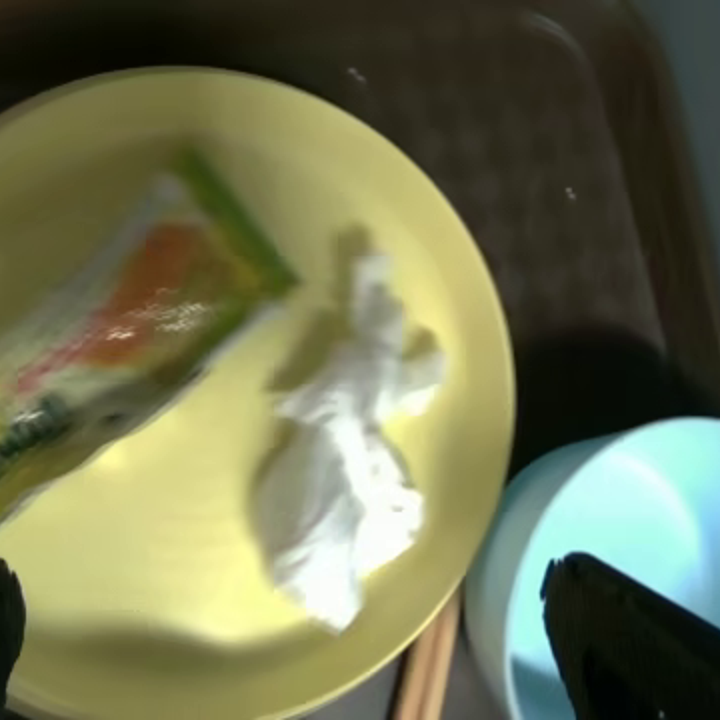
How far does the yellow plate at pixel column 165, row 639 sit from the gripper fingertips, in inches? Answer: 4.4 inches
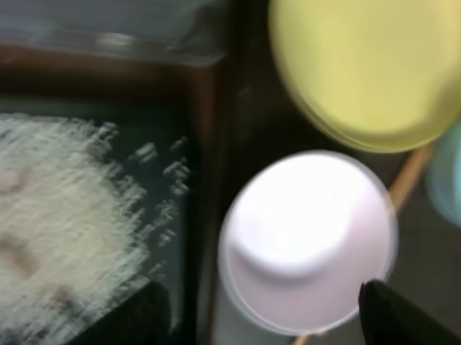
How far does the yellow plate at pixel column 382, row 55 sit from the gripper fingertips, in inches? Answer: 9.4 inches
